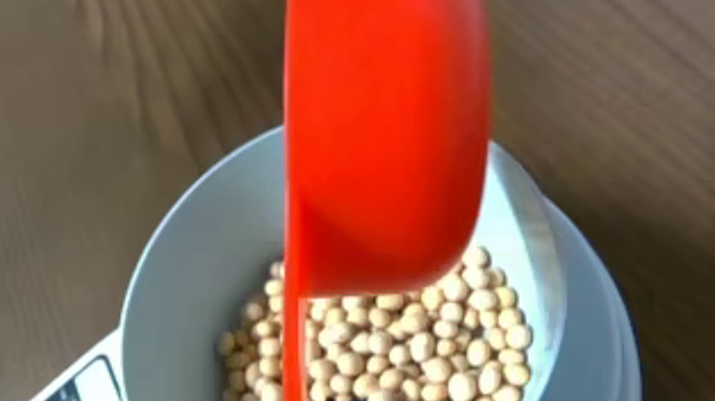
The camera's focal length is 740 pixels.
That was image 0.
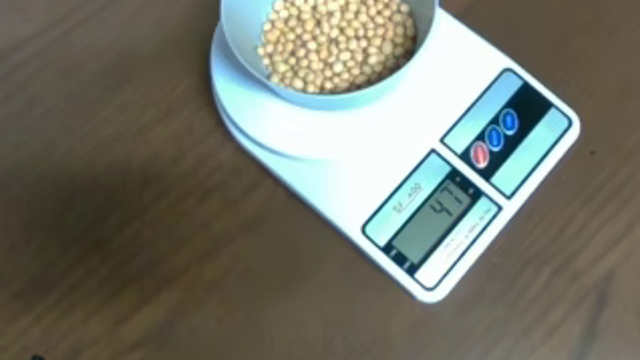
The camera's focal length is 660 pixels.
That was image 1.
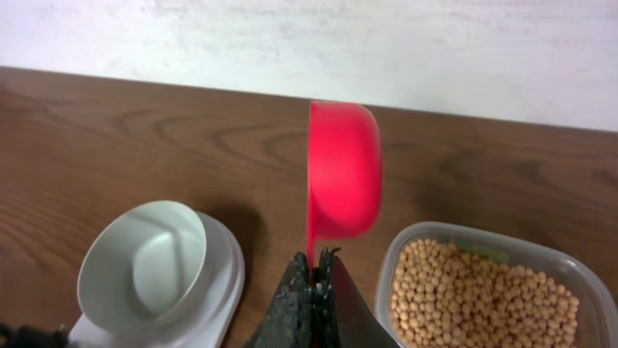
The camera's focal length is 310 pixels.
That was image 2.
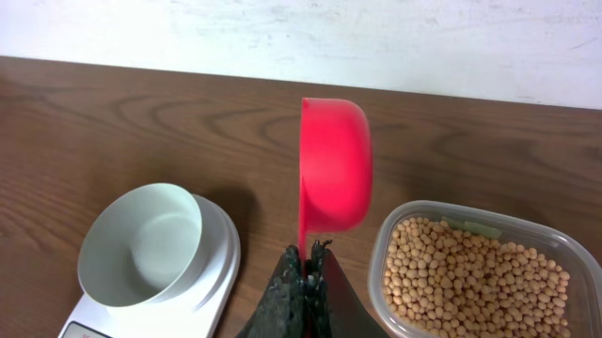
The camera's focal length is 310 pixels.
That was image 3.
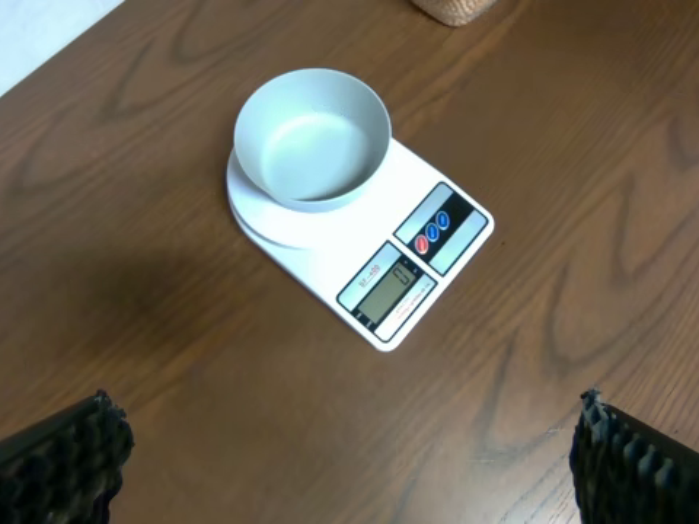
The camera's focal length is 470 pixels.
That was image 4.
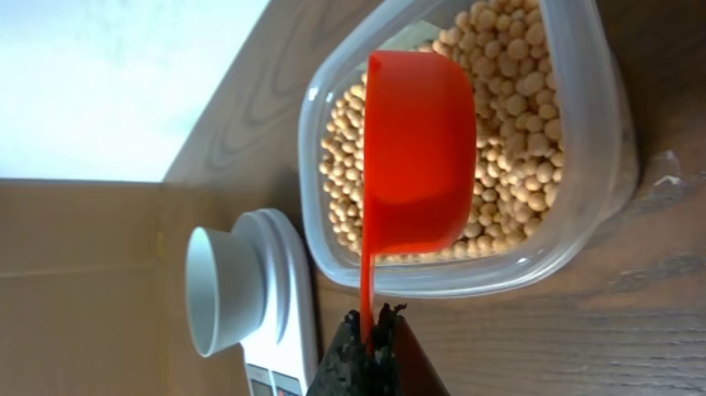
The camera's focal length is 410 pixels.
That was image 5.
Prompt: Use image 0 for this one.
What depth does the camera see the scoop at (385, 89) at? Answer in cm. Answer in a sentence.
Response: I'd estimate 9.2 cm.

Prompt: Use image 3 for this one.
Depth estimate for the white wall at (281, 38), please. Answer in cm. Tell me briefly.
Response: Close to 43.9 cm.

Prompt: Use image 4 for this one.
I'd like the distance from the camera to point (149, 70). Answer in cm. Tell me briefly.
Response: Maybe 48.8 cm.

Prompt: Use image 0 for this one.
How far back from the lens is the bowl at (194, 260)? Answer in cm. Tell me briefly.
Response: 22.6 cm, roughly.

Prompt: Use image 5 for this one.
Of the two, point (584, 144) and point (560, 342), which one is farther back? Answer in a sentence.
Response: Point (560, 342) is further.

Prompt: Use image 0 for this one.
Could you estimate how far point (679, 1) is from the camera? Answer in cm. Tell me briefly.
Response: 31.7 cm.

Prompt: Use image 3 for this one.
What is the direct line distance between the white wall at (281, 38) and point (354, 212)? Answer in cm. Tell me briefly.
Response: ~39.8 cm

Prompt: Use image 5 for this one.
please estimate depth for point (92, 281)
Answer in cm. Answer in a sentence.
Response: Point (92, 281) sits about 103.0 cm away.

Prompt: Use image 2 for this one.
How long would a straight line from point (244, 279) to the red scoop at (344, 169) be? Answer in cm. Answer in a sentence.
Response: They're about 28.6 cm apart.

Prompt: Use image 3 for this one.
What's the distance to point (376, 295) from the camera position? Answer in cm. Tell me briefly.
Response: Estimated at 23.6 cm.

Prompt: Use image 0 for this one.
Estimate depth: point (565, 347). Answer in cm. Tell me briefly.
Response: Estimated at 21.0 cm.

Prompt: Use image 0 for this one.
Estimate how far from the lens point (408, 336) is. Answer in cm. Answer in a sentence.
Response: That's 21.6 cm.

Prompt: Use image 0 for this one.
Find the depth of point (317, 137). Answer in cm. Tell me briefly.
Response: Roughly 9.0 cm.

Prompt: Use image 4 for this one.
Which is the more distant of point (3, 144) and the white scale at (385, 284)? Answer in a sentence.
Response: Point (3, 144) is the more distant one.

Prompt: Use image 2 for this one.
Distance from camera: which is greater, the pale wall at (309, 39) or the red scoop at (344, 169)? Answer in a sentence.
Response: My answer is the pale wall.

